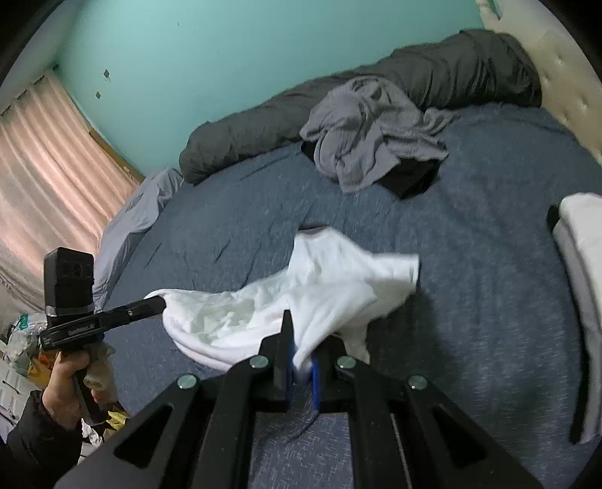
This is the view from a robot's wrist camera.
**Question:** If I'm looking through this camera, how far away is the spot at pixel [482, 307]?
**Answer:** 25.6 cm from the camera.

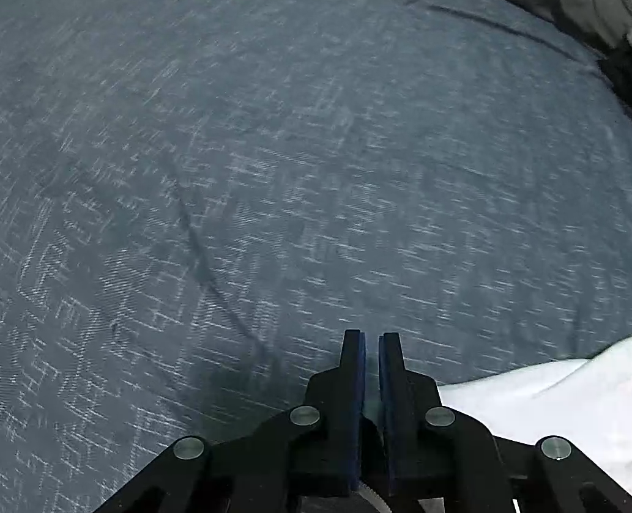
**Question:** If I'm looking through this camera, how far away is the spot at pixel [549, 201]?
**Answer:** 23.8 cm from the camera.

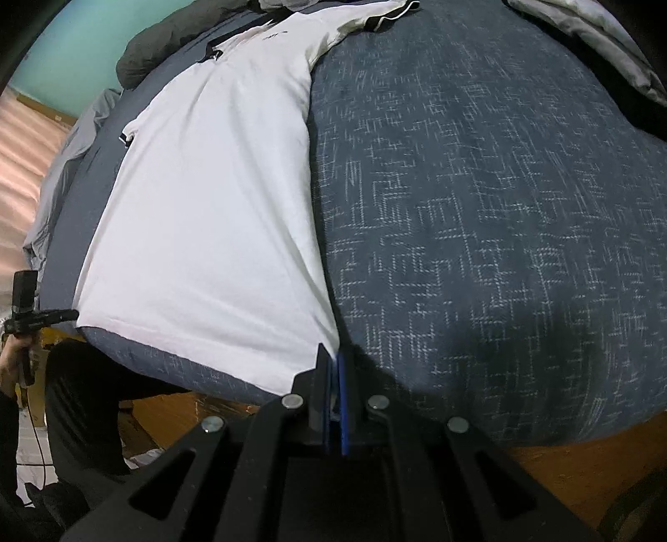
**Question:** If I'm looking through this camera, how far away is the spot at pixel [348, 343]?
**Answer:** 12.9 cm from the camera.

